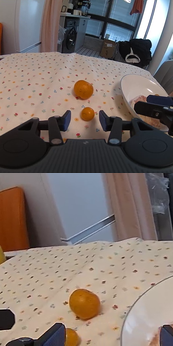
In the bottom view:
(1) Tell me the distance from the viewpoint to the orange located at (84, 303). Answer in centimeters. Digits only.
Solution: 31.1
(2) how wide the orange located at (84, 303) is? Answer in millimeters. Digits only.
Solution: 41
